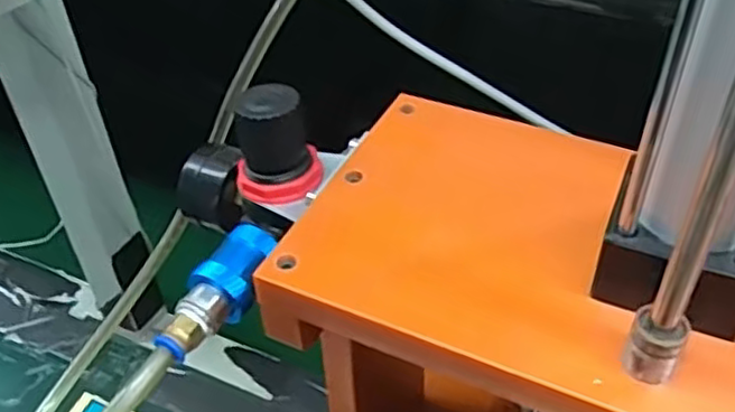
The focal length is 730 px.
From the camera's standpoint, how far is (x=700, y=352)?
21.9 cm

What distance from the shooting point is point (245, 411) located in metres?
0.63

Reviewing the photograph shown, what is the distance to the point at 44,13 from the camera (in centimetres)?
46.7

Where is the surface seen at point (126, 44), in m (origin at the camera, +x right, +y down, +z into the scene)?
(-0.198, -0.133, 0.601)

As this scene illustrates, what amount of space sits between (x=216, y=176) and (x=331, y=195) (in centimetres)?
7.9

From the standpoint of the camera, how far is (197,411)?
0.64 meters

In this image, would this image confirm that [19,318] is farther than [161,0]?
Yes

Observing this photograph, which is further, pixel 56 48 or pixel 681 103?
pixel 56 48

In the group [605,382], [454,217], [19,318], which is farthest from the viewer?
[19,318]

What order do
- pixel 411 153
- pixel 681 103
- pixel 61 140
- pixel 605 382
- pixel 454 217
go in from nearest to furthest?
pixel 681 103 < pixel 605 382 < pixel 454 217 < pixel 411 153 < pixel 61 140

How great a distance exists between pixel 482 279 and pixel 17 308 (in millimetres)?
620

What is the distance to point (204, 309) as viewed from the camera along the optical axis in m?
0.29

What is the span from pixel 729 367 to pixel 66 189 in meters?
0.50

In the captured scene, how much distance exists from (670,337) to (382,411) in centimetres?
26.3

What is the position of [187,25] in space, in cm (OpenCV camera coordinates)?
(-15.7, -15.8, 63.9)

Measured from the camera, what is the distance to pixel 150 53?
0.62m

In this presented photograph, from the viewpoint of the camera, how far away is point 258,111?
28.9 centimetres

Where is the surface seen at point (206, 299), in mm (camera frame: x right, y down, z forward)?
(-65, 38, 296)

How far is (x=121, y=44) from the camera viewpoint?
599 mm

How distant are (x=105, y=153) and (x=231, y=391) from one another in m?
0.23

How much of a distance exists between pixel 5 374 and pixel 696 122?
665 mm

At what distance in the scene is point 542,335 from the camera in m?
0.23

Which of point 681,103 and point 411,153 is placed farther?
point 411,153
